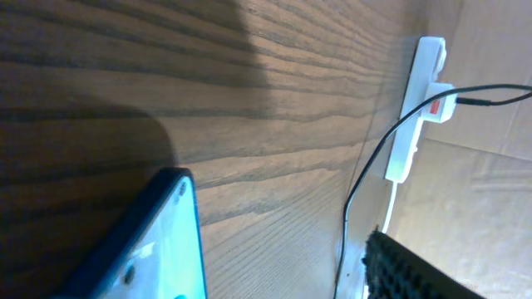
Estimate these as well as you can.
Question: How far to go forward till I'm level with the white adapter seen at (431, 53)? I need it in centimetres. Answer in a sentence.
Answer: In the gripper's forward direction, the gap from the tips to the white adapter seen at (431, 53) measures 29.5 cm.

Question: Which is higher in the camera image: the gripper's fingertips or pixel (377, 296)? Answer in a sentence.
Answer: In the camera image, the gripper's fingertips appear higher than pixel (377, 296).

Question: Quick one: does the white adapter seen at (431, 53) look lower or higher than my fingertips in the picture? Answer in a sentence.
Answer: In the picture, the white adapter seen at (431, 53) appears higher than the fingertips.

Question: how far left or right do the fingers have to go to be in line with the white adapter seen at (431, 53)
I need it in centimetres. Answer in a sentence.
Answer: The side offset from the fingertips to the white adapter seen at (431, 53) works out to 21.0 cm to the right.

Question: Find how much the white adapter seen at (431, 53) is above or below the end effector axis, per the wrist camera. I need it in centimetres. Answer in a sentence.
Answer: In the gripper frame, the vertical correction needed to align with the white adapter seen at (431, 53) is 3.2 cm up.

